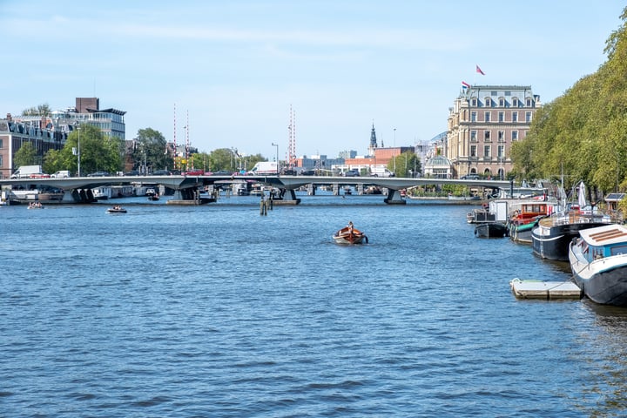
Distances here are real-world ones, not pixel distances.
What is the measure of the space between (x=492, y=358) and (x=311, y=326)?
31.1 ft

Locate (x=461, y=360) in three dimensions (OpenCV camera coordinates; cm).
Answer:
(555, 568, 3509)

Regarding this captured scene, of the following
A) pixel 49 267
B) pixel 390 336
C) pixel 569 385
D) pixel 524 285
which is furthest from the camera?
pixel 49 267

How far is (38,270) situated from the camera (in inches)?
2562

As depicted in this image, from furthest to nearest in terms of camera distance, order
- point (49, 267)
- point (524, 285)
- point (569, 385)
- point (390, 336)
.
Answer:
point (49, 267), point (524, 285), point (390, 336), point (569, 385)

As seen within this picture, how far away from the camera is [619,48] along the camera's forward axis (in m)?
61.5

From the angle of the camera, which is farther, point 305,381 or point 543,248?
point 543,248

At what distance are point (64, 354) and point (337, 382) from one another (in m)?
11.3

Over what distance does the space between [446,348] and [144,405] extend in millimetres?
13159

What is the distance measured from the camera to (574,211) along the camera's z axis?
7669 cm

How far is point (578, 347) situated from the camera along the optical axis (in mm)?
37250

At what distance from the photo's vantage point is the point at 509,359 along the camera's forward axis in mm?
35250

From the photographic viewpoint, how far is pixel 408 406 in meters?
29.3

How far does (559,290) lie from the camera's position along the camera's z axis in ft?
161

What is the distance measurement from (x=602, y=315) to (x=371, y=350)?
13.2 meters

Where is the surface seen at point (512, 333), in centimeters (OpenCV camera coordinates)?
(846, 531, 3994)

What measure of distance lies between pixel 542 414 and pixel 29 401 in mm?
16008

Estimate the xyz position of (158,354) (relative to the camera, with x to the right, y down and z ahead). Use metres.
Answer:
(-5.93, 5.60, 36.06)

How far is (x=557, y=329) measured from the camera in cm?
4072

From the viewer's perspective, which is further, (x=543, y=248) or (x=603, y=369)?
(x=543, y=248)

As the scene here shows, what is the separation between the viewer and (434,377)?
32.7 meters

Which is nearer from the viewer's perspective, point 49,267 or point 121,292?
point 121,292

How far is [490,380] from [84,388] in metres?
13.7
